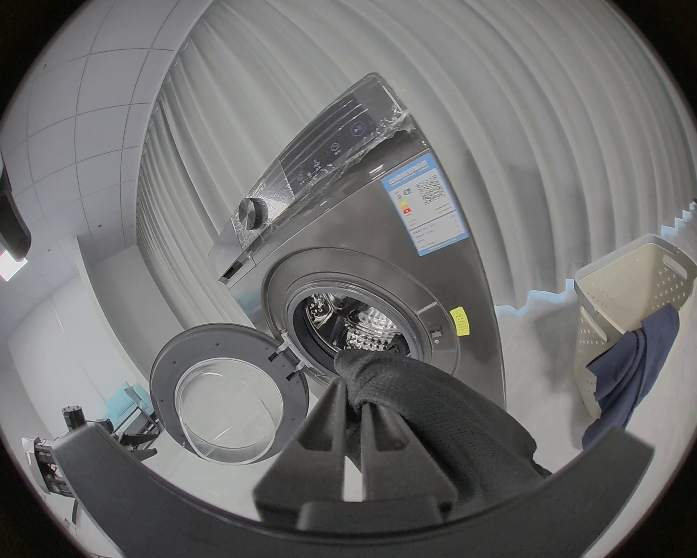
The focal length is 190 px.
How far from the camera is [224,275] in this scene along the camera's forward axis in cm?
45.3

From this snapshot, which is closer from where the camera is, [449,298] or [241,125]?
[449,298]

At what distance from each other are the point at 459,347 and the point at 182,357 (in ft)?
1.99

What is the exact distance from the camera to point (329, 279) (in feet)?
1.10

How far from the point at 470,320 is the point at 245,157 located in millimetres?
1176

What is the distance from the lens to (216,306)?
1679 mm

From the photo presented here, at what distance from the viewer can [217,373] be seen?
37.0 centimetres

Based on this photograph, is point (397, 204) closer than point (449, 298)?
Yes

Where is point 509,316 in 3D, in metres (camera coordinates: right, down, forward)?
(0.748, 0.176, 0.705)

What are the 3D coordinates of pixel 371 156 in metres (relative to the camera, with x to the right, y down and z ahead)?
(0.027, -0.148, 0.202)

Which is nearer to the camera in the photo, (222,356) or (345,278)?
(345,278)

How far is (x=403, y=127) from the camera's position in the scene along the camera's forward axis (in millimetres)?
167

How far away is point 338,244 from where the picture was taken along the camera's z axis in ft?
0.92

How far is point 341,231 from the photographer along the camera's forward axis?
0.27 m

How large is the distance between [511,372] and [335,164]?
0.81 m

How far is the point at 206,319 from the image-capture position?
1.99m

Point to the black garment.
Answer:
(436, 428)

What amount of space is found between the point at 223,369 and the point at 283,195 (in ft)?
1.40
